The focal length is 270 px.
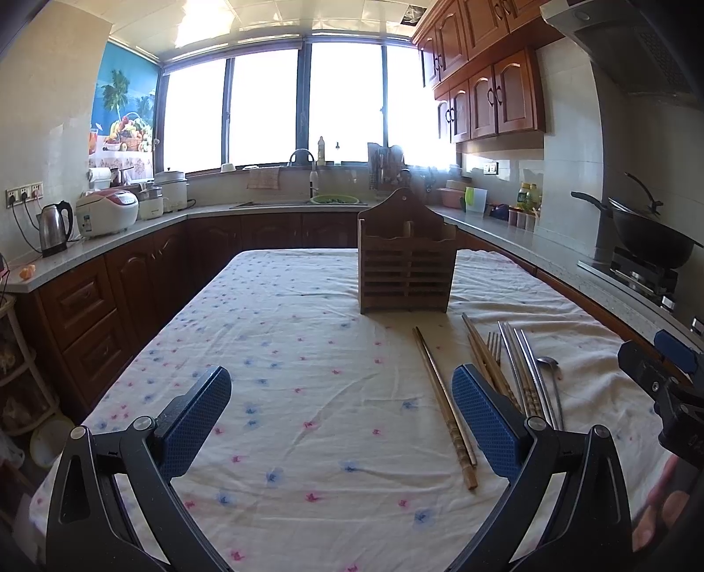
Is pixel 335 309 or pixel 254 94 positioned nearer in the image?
pixel 335 309

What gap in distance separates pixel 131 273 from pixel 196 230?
0.58m

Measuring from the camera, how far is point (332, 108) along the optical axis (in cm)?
184.5

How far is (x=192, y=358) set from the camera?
0.29 meters

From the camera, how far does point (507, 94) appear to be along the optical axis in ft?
2.84

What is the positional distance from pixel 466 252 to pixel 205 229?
54.64 inches

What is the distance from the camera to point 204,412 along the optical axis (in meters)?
0.08

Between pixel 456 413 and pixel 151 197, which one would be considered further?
pixel 151 197

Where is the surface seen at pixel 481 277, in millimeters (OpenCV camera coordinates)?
(324, -25, 559)

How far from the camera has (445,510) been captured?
0.424ft

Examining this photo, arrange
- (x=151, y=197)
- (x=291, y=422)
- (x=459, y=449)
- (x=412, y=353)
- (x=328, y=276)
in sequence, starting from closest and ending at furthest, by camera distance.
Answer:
(x=459, y=449) → (x=291, y=422) → (x=412, y=353) → (x=328, y=276) → (x=151, y=197)

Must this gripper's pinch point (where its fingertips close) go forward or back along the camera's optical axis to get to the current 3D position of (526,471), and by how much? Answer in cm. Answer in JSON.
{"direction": "back", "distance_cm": 8.7}

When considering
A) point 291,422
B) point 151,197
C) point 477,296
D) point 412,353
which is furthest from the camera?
point 151,197

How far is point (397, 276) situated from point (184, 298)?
145.8cm

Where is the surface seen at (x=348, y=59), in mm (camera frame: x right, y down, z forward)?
(83, -1913, 1670)

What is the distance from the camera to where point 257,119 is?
185.8cm

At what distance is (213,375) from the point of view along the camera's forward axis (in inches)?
3.61

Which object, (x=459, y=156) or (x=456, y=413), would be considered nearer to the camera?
(x=456, y=413)

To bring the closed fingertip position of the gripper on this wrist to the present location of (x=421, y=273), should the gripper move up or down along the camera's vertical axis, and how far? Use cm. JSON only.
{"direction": "up", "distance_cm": 5.7}

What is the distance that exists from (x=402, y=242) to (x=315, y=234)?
1.17 m

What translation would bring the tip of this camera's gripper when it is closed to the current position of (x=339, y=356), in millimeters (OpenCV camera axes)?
(2, 43, 177)

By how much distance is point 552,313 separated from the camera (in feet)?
1.27

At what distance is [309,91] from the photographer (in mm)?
1773

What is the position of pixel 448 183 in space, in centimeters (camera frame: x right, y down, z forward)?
(79.3, -76.0, 175.0)

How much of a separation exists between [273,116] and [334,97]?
516 millimetres

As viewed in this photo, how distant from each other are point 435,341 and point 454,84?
5.968ft

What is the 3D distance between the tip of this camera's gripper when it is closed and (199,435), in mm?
75
